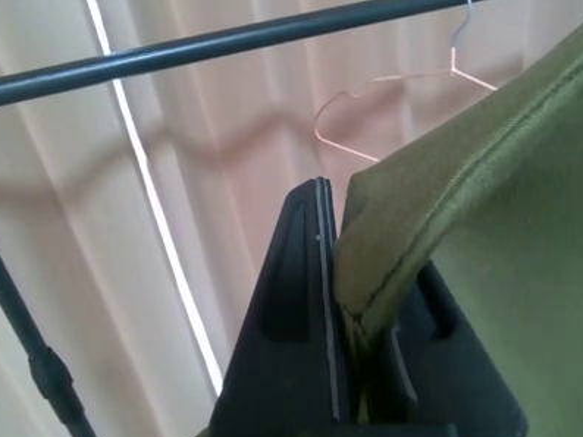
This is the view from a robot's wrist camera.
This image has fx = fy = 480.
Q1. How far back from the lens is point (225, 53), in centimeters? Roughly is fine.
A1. The depth is 42 centimetres.

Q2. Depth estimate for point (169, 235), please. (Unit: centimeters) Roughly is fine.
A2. Point (169, 235) sits about 64 centimetres away.

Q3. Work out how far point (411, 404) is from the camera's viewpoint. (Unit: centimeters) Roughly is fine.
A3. 7 centimetres, roughly.

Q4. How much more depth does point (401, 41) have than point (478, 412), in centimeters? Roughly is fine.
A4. That's about 60 centimetres.

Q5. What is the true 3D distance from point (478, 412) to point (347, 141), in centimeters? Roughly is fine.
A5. They're about 66 centimetres apart.

